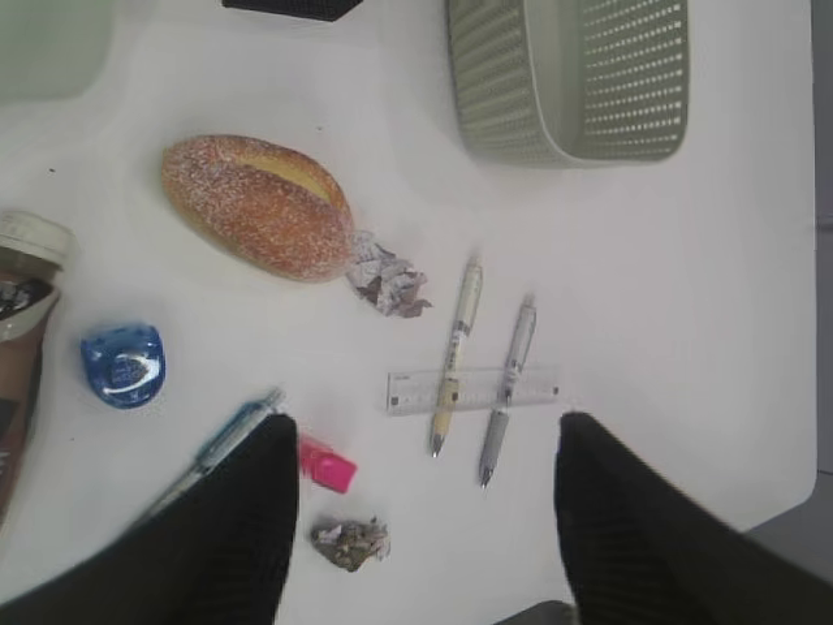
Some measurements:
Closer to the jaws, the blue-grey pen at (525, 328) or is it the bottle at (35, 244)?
bottle
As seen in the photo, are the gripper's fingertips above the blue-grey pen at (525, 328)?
no
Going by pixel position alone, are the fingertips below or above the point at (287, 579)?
above
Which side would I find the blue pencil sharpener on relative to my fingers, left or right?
left
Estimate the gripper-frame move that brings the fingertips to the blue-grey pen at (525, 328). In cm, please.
7.7 to the right; 12.8 down; 34.2 forward
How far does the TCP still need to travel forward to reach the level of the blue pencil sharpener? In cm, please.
18.6
